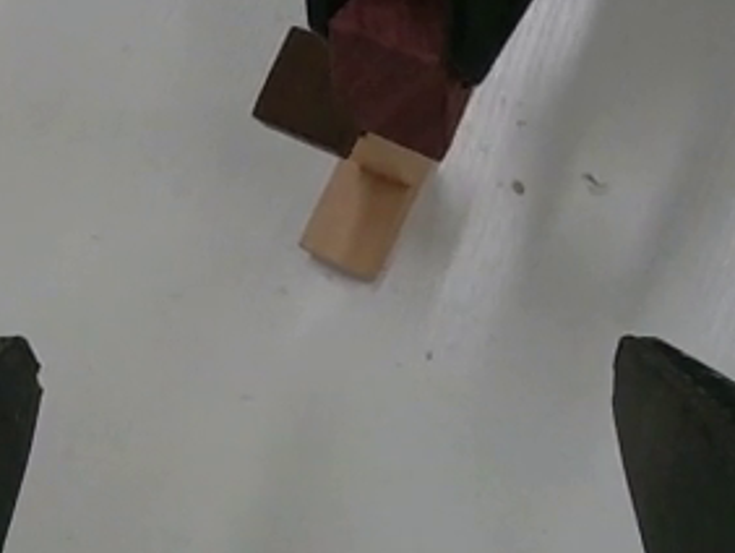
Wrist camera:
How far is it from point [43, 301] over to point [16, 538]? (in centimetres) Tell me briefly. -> Roughly 9.6 cm.
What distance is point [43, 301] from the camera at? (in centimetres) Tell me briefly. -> Around 42.2 cm.
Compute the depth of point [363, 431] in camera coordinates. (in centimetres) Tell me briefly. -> Point [363, 431] sits about 38.3 cm away.
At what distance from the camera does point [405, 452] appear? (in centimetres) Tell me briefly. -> Maybe 37.8 cm.
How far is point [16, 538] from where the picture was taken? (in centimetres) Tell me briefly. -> Estimated at 41.2 cm.
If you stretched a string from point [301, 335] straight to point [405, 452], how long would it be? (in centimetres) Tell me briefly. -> That's roughly 6.0 cm.
